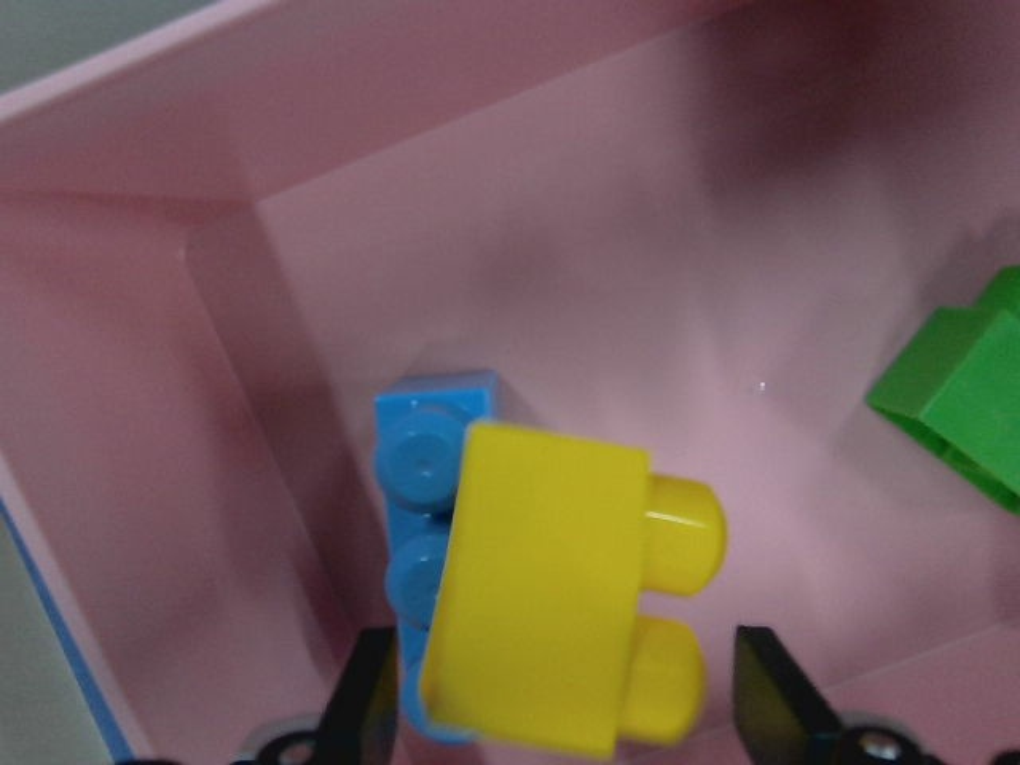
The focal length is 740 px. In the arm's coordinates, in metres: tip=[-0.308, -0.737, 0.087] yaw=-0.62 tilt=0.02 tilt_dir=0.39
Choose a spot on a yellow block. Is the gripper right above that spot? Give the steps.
Yellow block: pixel (544, 657)
Going straight down, the gripper lands at: (571, 650)
Gap right in the picture ≈ -0.007 m
Gap up in the picture ≈ 0.008 m
Picture right, in the arm's axes = (cos(yaw), sin(yaw)) = (cos(-0.62), sin(-0.62)) = (0.814, -0.581)
Picture up, in the arm's axes = (-sin(yaw), cos(yaw)) = (0.581, 0.814)
Move = gap right × picture right + gap up × picture up = -0.007 × (0.814, -0.581) + 0.008 × (0.581, 0.814) = (-0.001, 0.011) m
Target = tip + move = (-0.308, -0.737) + (-0.001, 0.011) = (-0.309, -0.726) m
Length of the move = √((-0.001)² + 0.011²) = 0.011 m
Lined up (within 0.02 m)? 0.011 < 0.02, so yes
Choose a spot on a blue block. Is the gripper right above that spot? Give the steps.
Blue block: pixel (426, 413)
Going straight down, the gripper lands at: (571, 650)
Gap right in the picture ≈ -0.033 m
Gap up in the picture ≈ 0.049 m
Picture right, in the arm's axes = (cos(yaw), sin(yaw)) = (cos(-0.62), sin(-0.62)) = (0.814, -0.581)
Picture up, in the arm's axes = (-sin(yaw), cos(yaw)) = (0.581, 0.814)
Move = gap right × picture right + gap up × picture up = -0.033 × (0.814, -0.581) + 0.049 × (0.581, 0.814) = (0.002, 0.059) m
Target = tip + move = (-0.308, -0.737) + (0.002, 0.059) = (-0.306, -0.678) m
Length of the move = √(0.002² + 0.059²) = 0.059 m
Lined up (within 0.02 m)? 0.059 ≥ 0.02, so no
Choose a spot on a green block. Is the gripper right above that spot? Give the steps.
Green block: pixel (950, 389)
Going straight down, the gripper lands at: (571, 650)
Gap right in the picture ≈ 0.112 m
Gap up in the picture ≈ 0.050 m
Picture right, in the arm's axes = (cos(yaw), sin(yaw)) = (cos(-0.62), sin(-0.62)) = (0.814, -0.581)
Picture up, in the arm's axes = (-sin(yaw), cos(yaw)) = (0.581, 0.814)
Move = gap right × picture right + gap up × picture up = 0.112 × (0.814, -0.581) + 0.050 × (0.581, 0.814) = (0.120, -0.024) m
Target = tip + move = (-0.308, -0.737) + (0.120, -0.024) = (-0.188, -0.761) m
Length of the move = √(0.120² + (-0.024)²) = 0.122 m
Lined up (within 0.02 m)? 0.122 ≥ 0.02, so no
